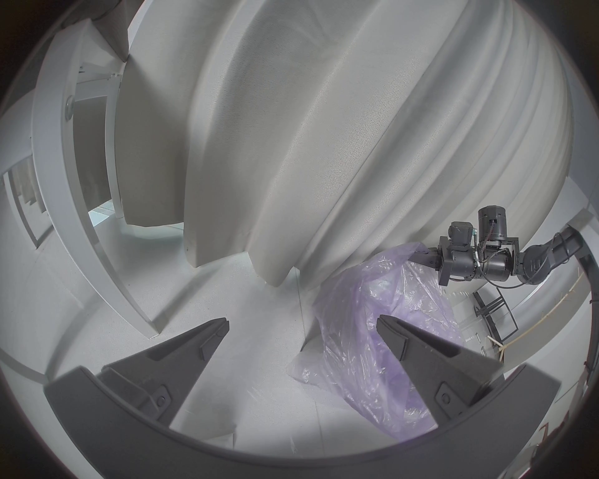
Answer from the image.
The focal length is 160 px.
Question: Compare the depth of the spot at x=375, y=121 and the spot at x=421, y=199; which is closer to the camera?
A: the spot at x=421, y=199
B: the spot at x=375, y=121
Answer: B

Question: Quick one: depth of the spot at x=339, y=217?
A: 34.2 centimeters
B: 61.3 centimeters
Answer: A

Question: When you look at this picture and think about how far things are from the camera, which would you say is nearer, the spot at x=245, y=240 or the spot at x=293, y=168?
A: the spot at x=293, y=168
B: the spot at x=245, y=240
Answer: A

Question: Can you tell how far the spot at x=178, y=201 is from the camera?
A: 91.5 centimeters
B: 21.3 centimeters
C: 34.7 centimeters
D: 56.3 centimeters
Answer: C

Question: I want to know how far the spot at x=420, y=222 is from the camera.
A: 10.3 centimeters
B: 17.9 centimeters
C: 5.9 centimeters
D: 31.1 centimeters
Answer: D

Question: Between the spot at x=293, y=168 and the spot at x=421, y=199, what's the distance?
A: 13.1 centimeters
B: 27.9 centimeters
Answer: B

